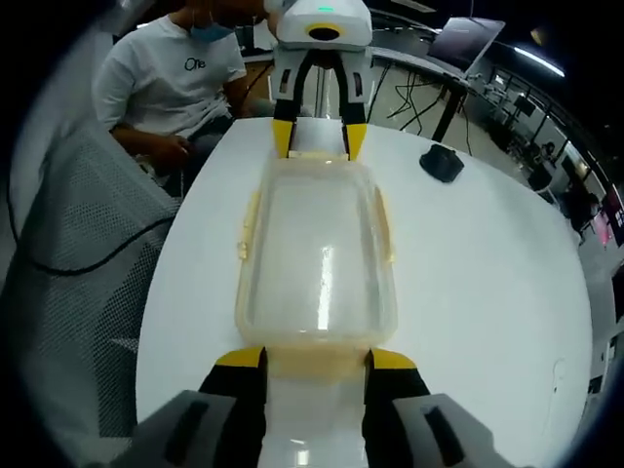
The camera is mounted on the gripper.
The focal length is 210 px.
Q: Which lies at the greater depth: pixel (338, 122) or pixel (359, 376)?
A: pixel (338, 122)
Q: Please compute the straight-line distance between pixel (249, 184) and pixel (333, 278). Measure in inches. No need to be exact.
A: approximately 6 inches
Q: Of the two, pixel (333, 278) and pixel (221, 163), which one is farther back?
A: pixel (221, 163)
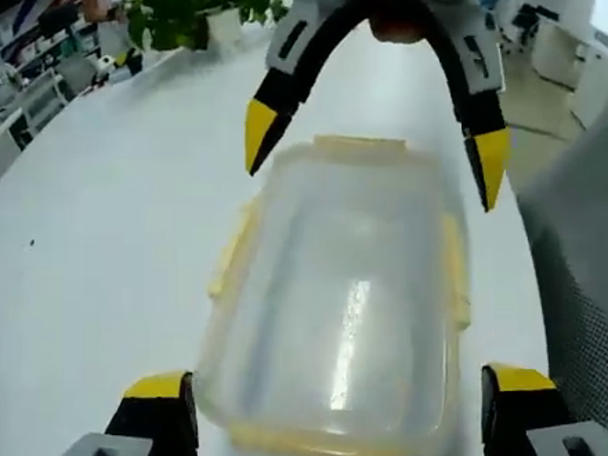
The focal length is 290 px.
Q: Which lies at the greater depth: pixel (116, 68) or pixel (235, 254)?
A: pixel (116, 68)
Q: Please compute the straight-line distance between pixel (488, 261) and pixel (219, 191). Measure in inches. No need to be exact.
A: approximately 10 inches
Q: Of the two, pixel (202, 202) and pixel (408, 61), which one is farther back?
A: pixel (408, 61)
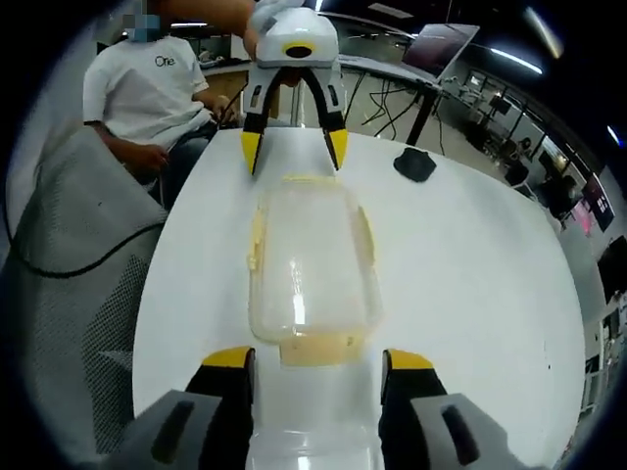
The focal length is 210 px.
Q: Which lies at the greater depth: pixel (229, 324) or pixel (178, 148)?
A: pixel (178, 148)
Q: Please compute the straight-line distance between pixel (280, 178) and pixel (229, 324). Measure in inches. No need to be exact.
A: approximately 7 inches
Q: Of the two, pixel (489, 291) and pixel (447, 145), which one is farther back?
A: pixel (447, 145)
